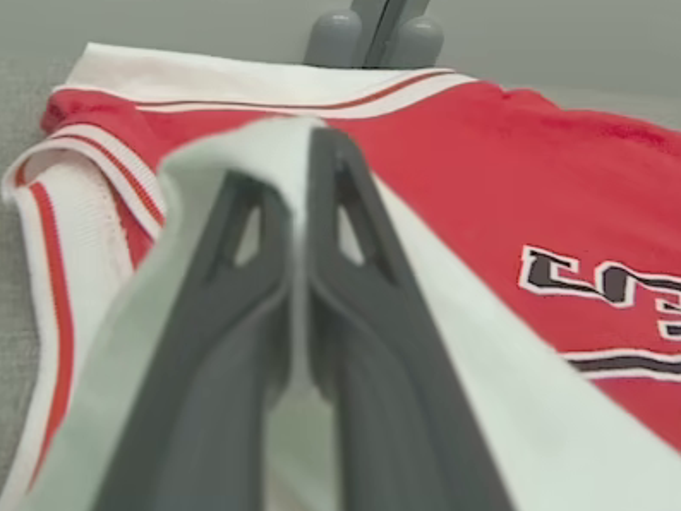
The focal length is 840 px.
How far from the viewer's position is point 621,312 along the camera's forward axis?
0.261 metres

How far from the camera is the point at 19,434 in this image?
0.190 meters

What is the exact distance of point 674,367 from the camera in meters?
0.248

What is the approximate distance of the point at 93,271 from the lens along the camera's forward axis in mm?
209

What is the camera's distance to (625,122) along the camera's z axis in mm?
328

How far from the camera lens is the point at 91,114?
24.0cm

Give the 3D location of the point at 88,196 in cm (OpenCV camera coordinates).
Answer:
(-6.5, -1.5, 21.7)

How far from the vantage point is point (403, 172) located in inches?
11.05

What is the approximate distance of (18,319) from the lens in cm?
21.2

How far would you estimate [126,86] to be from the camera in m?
0.275
